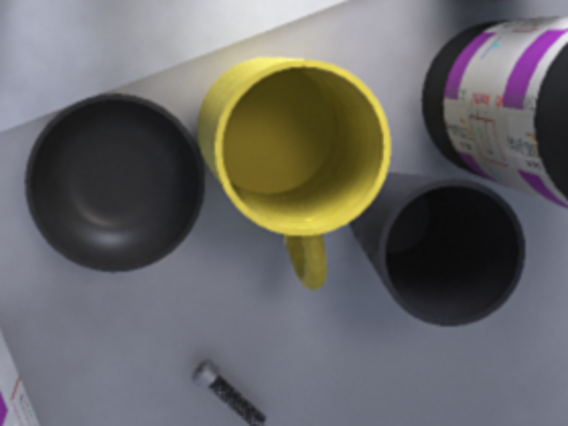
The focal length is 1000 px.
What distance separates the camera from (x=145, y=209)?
546mm

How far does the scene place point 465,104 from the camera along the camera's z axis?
492mm

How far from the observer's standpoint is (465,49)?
1.704 ft

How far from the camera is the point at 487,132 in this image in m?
0.467

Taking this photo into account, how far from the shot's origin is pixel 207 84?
544 mm

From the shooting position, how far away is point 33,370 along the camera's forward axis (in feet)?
1.820

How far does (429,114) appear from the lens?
553 mm
